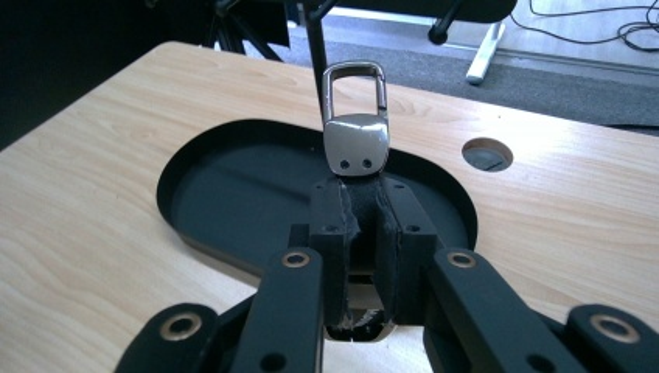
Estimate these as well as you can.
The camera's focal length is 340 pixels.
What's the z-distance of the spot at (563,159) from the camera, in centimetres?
That's 33.4 cm.
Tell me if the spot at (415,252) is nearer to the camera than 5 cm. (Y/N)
N
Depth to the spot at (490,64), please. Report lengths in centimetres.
About 153.0 cm from the camera.
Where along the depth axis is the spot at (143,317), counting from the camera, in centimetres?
The depth is 27.1 cm.
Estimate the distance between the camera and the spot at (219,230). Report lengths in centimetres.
Somewhere near 31.6 cm.
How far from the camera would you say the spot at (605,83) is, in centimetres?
Somewhere near 137.5 cm.
